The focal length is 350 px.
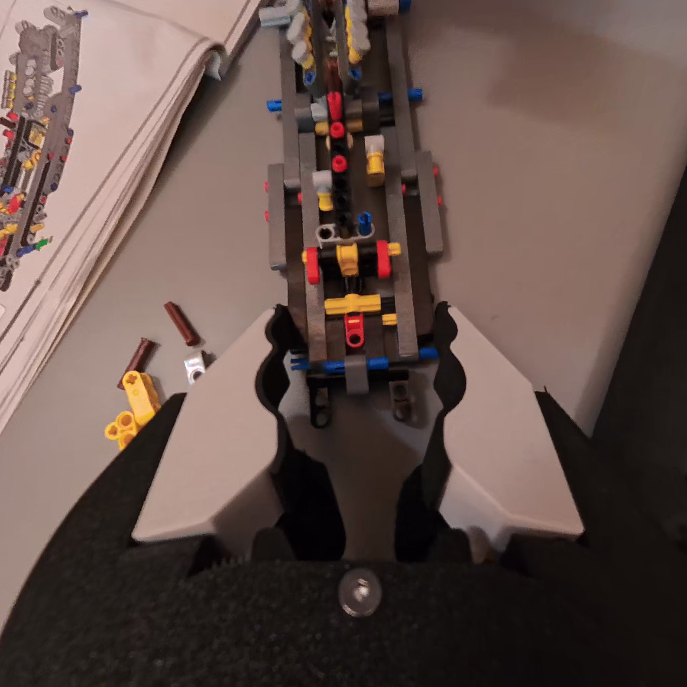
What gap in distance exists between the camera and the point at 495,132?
0.173 metres

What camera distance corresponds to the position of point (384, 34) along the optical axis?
0.192m

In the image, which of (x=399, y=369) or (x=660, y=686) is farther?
(x=399, y=369)

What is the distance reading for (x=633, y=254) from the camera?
151 millimetres

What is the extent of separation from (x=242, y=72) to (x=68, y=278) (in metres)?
0.142

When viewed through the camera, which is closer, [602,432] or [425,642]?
[425,642]

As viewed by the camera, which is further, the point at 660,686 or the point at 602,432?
the point at 602,432

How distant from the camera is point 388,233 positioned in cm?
16.0

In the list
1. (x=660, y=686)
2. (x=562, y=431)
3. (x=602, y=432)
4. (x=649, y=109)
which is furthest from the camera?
(x=649, y=109)

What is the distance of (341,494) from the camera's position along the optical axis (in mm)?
141

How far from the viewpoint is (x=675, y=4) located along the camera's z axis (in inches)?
7.09

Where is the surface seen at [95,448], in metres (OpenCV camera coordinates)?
(-0.105, 0.045, 0.157)

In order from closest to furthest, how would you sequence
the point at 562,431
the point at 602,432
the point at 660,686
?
the point at 660,686
the point at 562,431
the point at 602,432

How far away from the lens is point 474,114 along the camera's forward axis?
17.7 centimetres

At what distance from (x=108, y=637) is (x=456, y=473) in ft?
0.197

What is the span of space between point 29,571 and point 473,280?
21.9cm

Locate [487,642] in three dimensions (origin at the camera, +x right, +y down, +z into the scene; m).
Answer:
(0.019, 0.039, 0.043)

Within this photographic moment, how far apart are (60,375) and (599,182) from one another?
10.54 inches

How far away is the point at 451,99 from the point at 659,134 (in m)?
0.104

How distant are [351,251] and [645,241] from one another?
0.136 metres

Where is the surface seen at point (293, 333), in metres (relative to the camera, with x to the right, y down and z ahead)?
(-0.020, -0.004, 0.149)

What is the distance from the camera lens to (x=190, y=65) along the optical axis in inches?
7.25

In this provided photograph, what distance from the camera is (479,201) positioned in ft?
0.543
